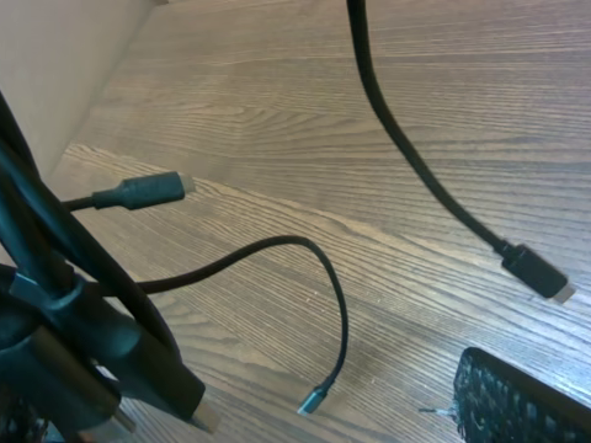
Given the point at (575, 316) and the point at (415, 76), the farther one from the lens is the point at (415, 76).
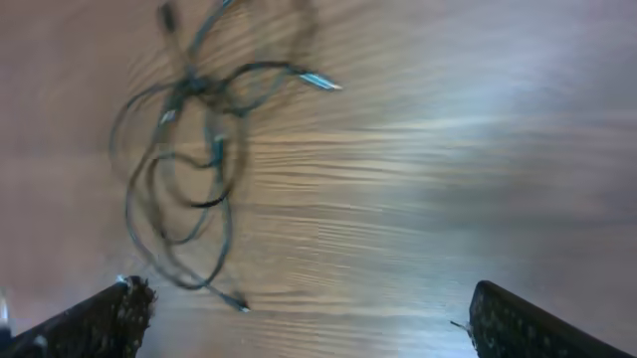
Given the point at (540, 200) and the point at (140, 40), the farther one from the lens is the point at (140, 40).
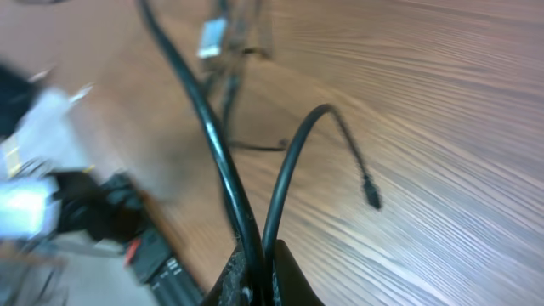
Given the point at (26, 213) and the point at (61, 259), the farther one from the lens is the point at (61, 259).
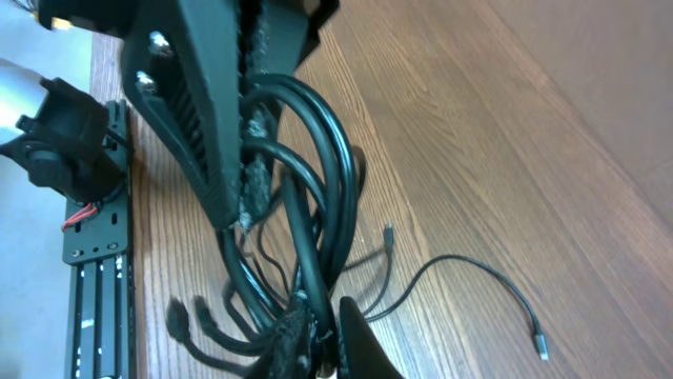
Given the point at (525, 231) and the point at (605, 102), the farther one from the lens is the point at (605, 102).
